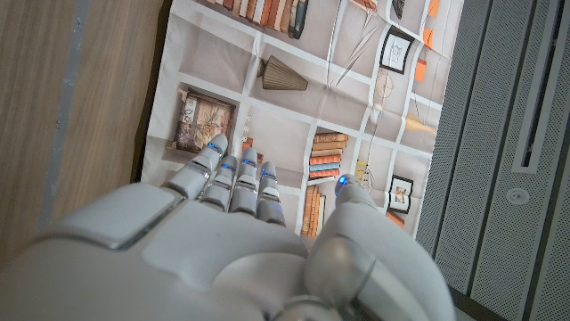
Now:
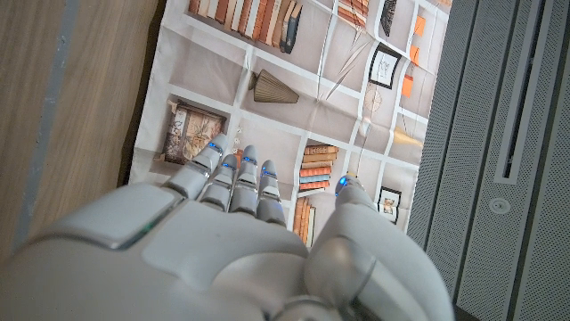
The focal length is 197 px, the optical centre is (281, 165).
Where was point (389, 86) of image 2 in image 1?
[401, 70]
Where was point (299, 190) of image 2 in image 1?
[309, 178]
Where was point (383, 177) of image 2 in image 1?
[394, 166]
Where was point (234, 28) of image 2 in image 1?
[242, 14]
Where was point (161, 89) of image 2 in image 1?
[172, 77]
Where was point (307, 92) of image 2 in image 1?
[317, 78]
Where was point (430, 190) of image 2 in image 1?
[443, 179]
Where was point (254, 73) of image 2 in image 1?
[262, 60]
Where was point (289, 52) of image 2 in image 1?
[297, 37]
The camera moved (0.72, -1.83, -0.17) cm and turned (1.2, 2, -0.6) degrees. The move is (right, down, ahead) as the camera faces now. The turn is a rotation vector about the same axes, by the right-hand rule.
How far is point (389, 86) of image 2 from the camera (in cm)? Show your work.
Same point in image 1: (401, 70)
Lens distortion: small, but non-square pixels can throw off triangulation
Depth by eye ≈ 62.9 cm
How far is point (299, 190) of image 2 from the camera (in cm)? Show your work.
Same point in image 1: (309, 178)
Lens distortion: small
Without the rotation = (309, 178) rotated by (-1.2, -2, 0.6) degrees = (302, 182)
Parallax in y = 182 − 190 = -8 px, too small to triangulate
Depth by eye ≈ 54.7 cm
